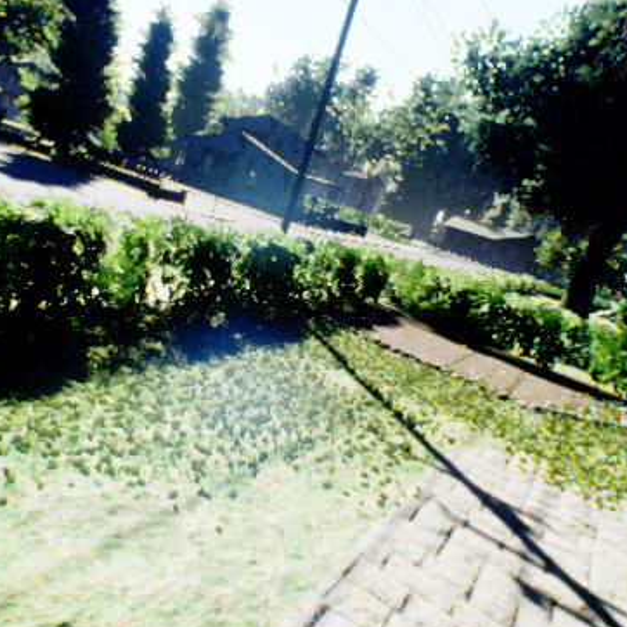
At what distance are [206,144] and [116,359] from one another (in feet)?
170

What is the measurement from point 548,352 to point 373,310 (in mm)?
5153

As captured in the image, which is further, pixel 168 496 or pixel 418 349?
pixel 418 349

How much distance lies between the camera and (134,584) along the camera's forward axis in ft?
12.9

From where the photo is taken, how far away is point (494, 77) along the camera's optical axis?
94.2ft

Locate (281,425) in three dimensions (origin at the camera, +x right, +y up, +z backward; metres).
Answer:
(-0.44, -1.43, -7.23)

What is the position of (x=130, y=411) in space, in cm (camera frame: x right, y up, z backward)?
(-215, -113, -633)

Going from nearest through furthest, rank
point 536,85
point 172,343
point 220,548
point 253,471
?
point 220,548 < point 253,471 < point 172,343 < point 536,85

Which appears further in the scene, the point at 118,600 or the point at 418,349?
the point at 418,349

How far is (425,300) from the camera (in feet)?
61.4

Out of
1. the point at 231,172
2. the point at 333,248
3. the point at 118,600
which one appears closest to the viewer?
the point at 118,600

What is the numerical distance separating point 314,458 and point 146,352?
313 centimetres

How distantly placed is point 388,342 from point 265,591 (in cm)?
1035

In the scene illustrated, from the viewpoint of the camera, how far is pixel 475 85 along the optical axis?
30.4 metres

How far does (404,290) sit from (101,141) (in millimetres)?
26176

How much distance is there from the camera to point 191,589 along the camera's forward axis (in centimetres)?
410

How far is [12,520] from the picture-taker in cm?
408

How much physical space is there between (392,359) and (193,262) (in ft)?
17.3

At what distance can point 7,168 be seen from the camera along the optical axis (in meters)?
24.2

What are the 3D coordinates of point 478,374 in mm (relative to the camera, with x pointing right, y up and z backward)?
(3935, -1454, -14032)

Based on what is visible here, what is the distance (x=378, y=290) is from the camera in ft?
60.9

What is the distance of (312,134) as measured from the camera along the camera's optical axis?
583 inches
